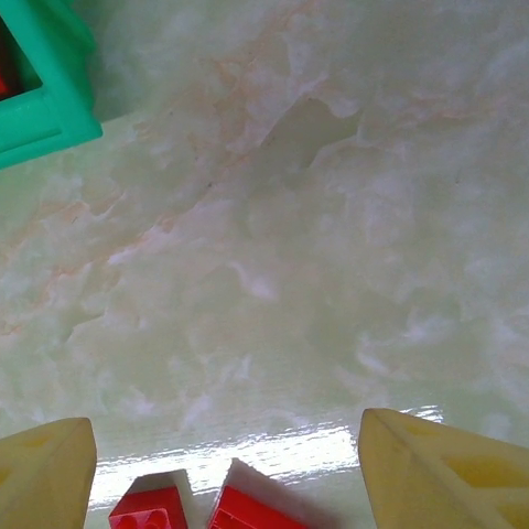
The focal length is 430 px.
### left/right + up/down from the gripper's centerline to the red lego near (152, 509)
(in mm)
34 to the left and 125 down

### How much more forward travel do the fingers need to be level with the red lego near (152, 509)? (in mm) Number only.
71

